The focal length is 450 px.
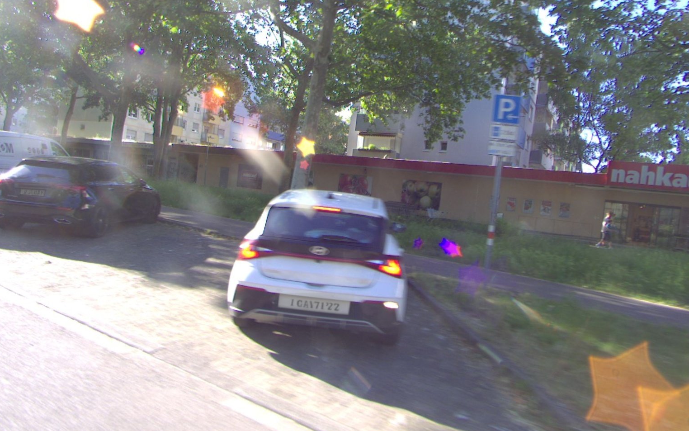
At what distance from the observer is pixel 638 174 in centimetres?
2321

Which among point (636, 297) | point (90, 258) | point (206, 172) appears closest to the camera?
point (90, 258)

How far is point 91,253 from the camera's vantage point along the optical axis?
7.57m

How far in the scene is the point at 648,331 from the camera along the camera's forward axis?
5.49 metres

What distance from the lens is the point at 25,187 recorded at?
8.12 meters

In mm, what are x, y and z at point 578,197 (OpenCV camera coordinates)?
(14239, -1072, 26654)

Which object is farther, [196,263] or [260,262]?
[196,263]

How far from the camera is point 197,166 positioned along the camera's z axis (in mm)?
47749

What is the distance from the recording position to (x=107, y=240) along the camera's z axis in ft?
28.8

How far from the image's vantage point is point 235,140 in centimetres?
7258

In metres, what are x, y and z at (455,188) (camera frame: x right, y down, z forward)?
(7.71, -1.82, 30.64)

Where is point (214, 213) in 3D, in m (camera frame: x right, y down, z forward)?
(-4.26, -0.07, 14.80)

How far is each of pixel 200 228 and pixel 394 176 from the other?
23260 mm

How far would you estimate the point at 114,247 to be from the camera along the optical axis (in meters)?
8.24

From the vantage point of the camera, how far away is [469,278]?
303 inches

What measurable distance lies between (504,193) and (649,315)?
918 inches

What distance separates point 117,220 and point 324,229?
21.9 feet

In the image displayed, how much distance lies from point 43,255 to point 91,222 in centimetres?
143

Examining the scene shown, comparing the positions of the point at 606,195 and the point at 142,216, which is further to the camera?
the point at 606,195

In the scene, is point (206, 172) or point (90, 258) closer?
point (90, 258)

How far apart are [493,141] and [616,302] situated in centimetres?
344

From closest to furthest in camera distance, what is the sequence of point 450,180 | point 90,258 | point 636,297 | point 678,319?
point 678,319 < point 90,258 < point 636,297 < point 450,180

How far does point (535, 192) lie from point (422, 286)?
23722 mm
